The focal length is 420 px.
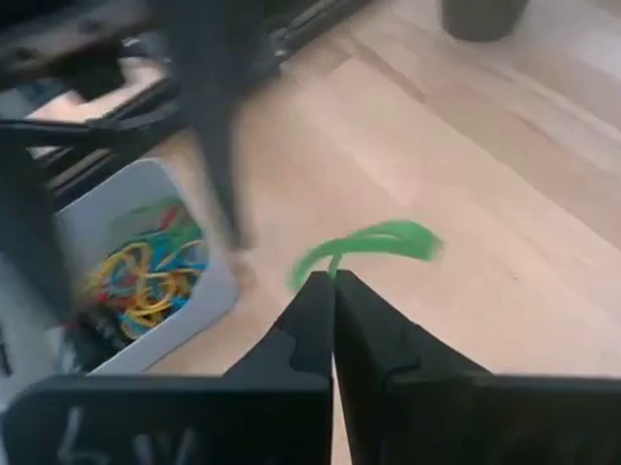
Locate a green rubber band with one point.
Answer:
[369, 243]

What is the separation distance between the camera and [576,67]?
1.408 ft

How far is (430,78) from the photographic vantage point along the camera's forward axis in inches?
17.92

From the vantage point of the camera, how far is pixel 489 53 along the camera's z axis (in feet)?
1.501

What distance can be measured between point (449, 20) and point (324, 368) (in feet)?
1.609

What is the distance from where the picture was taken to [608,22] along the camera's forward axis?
44.9 centimetres

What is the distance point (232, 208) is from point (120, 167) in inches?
16.43

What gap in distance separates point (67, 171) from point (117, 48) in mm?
380

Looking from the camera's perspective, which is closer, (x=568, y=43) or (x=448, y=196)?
(x=448, y=196)

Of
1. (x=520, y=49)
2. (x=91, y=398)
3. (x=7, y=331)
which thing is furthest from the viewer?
(x=520, y=49)

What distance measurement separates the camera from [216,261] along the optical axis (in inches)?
12.50

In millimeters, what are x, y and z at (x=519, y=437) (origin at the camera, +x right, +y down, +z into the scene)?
(18, 18, 38)

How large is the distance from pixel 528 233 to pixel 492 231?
0.027 m

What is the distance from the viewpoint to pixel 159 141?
1.557 ft

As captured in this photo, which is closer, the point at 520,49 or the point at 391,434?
the point at 391,434

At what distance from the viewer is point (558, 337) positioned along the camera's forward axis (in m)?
0.316

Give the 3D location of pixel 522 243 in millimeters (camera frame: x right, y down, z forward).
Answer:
(171, 9, 354)

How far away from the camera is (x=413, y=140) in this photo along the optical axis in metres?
0.421
